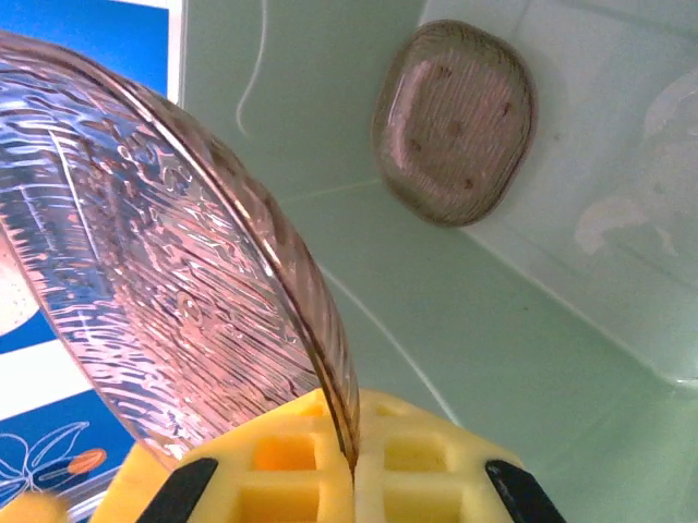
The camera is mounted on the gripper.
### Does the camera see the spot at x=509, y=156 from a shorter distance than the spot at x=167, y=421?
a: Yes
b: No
b

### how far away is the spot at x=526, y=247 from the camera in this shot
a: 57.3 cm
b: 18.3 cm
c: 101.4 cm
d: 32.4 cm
d

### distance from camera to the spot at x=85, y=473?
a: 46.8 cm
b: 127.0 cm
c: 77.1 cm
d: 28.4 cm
c

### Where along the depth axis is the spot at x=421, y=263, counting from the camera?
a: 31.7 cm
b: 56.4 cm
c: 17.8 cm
a

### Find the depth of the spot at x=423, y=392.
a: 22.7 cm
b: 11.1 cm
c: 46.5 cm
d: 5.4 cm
a

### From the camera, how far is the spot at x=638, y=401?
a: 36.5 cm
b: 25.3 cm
b

